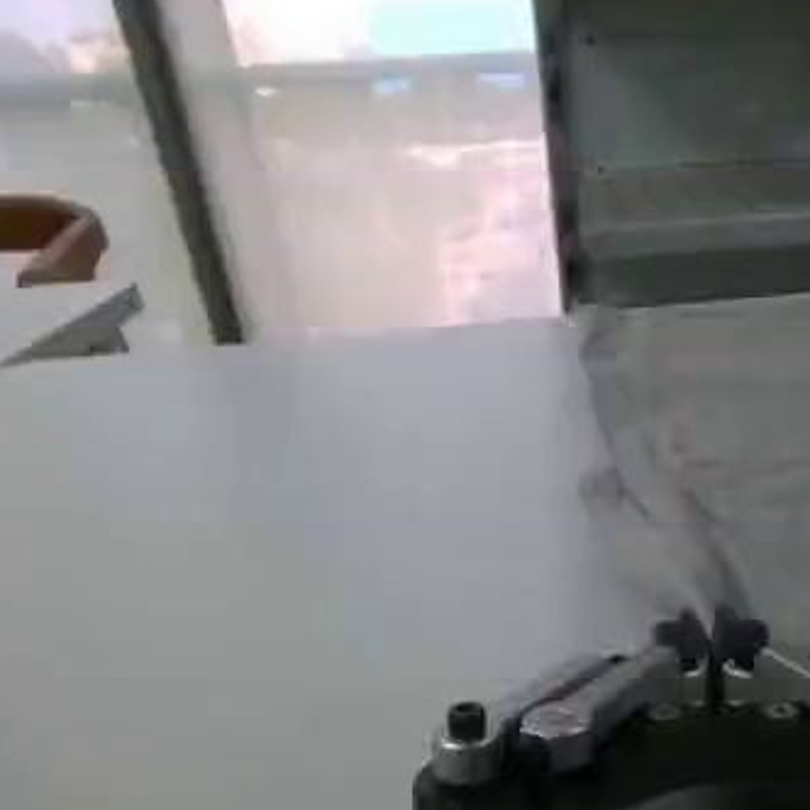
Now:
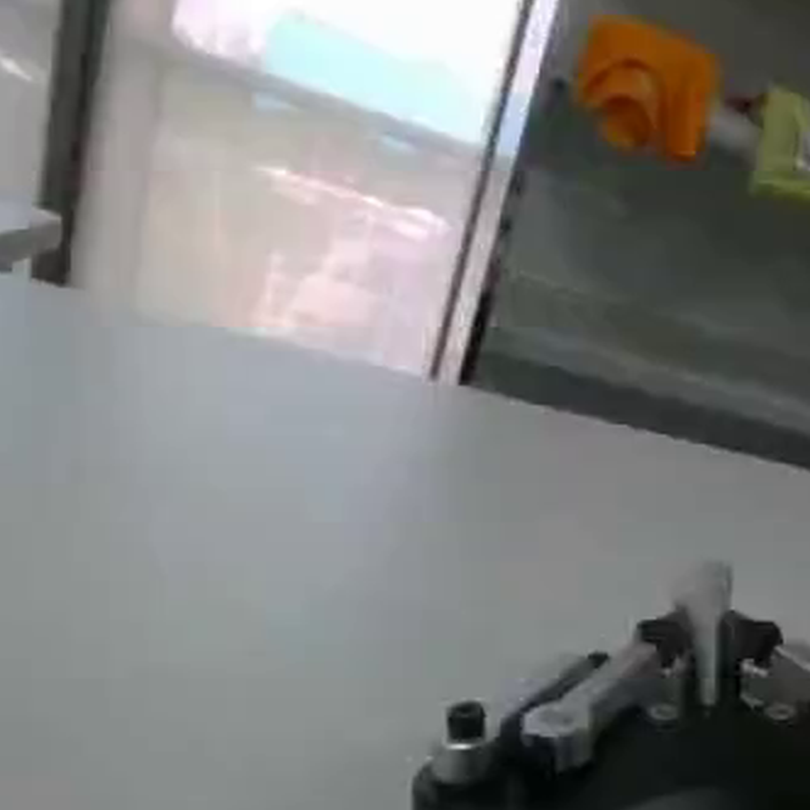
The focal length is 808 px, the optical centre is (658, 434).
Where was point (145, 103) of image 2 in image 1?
[232, 136]
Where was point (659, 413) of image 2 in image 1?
[807, 261]
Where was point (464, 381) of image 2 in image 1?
[573, 305]
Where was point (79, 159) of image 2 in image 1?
[203, 211]
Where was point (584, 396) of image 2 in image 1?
[722, 270]
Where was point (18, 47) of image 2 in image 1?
[120, 129]
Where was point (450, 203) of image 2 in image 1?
[528, 120]
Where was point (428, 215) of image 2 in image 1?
[512, 141]
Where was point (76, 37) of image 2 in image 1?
[156, 99]
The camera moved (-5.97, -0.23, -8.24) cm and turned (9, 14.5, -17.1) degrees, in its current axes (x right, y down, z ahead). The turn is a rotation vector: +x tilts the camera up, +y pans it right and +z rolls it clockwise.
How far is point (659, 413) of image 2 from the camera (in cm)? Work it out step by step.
Match in image 1: (807, 261)
Lens distortion: small
With the camera's turn undone = (807, 261) rotated by (-9, -14.5, 17.1) degrees = (627, 411)
Parallax in x = 627 - 659 = -32 px
Pixels from centre = 627 - 658 = -31 px
Depth = (focal length · move right - pixels from centre · move ahead) / parallax = (808 · (-5.97) - (-31) · (-8.24)) / (-32) = (-4823.76 - 255.44) / (-32) = -5079.2 / (-32) = 158.7 cm
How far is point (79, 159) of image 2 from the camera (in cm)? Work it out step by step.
Match in image 1: (203, 211)
Lens distortion: too large to triangulate
Estimated depth ≈ 141.7 cm
